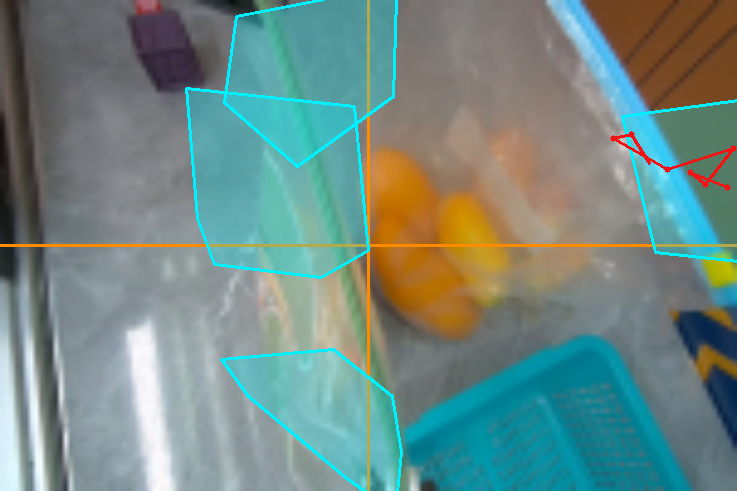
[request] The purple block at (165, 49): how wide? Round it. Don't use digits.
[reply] six centimetres
